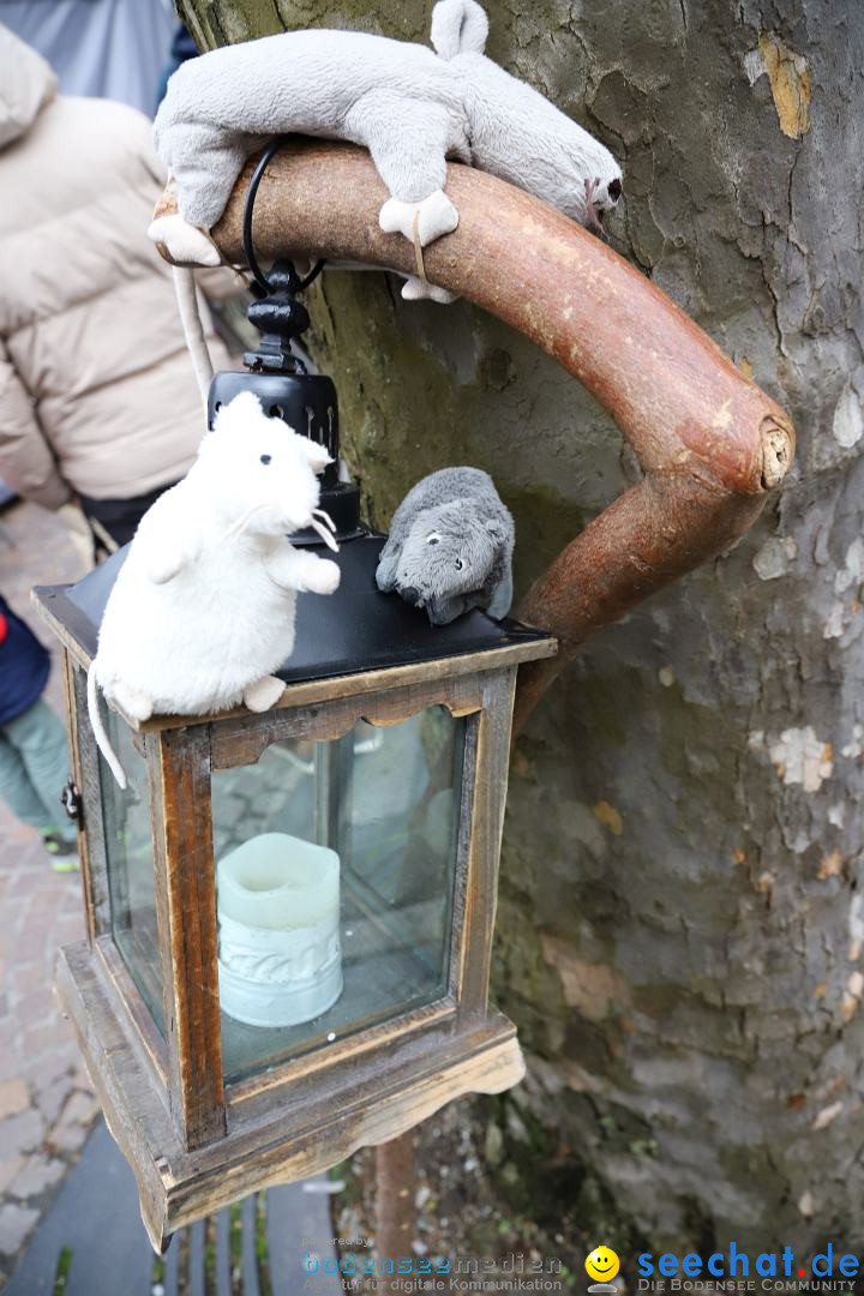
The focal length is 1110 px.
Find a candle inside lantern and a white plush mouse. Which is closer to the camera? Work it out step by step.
Candle inside lantern: pixel (279, 930), depth ≈ 50.0 cm
White plush mouse: pixel (215, 579), depth ≈ 37.9 cm
Compare the depths: 37.9 < 50.0
Answer: white plush mouse
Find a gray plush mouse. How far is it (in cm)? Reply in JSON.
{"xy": [451, 547], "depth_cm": 44.3}
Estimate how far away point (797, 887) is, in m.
0.65
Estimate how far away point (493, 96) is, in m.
0.44
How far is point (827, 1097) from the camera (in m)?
0.73
